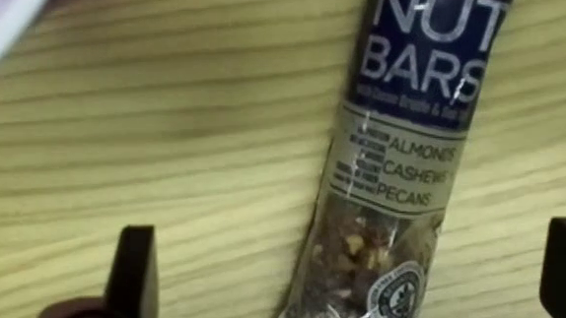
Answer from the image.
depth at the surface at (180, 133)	0.210 m
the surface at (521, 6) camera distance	0.200 m
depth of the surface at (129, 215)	0.216 m
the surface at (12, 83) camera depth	0.207 m
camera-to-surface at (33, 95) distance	0.208 m
